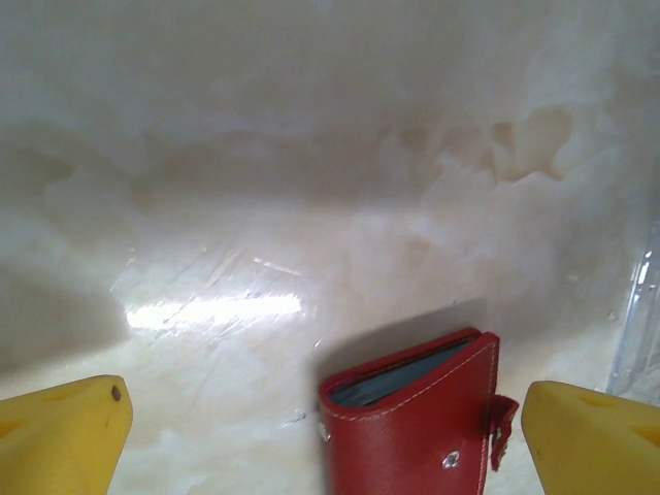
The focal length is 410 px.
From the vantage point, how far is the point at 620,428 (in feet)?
0.223

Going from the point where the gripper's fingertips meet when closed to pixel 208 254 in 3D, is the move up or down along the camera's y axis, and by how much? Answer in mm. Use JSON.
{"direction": "up", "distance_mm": 33}

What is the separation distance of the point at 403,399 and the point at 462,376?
0.027 m

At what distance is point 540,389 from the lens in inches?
3.45

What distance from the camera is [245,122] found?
100 millimetres

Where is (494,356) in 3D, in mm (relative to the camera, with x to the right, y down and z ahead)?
(66, 40, 155)

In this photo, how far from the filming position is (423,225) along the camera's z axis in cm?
13.6

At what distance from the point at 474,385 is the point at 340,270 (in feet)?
0.237

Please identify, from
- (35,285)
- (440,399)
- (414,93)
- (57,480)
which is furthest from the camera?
(440,399)

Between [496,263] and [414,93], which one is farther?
[496,263]

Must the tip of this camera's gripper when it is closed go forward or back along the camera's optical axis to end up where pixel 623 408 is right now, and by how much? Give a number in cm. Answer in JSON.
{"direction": "back", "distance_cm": 1.9}

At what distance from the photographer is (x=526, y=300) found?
0.582 feet

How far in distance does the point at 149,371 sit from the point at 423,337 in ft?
0.322

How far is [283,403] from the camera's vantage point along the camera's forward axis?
0.456 ft

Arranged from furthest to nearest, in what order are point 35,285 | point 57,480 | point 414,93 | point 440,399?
1. point 440,399
2. point 414,93
3. point 35,285
4. point 57,480

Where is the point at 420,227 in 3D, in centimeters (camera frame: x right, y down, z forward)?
(3.2, -0.8, 13.6)

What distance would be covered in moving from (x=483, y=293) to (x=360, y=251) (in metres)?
0.065

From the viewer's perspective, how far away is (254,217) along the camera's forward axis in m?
0.110

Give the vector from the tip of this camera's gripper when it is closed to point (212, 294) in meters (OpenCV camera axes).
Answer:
(-0.032, -0.022, 0.020)

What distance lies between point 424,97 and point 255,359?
95 millimetres

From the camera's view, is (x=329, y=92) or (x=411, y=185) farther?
(x=411, y=185)

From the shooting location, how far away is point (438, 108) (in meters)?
0.122

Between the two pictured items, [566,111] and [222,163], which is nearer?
[222,163]

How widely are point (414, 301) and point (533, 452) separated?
65mm

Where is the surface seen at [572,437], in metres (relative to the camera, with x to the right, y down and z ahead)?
(0.048, 0.036, 0.077)

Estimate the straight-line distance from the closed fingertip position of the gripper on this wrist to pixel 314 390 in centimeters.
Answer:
5.2

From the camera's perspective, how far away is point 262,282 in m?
0.119
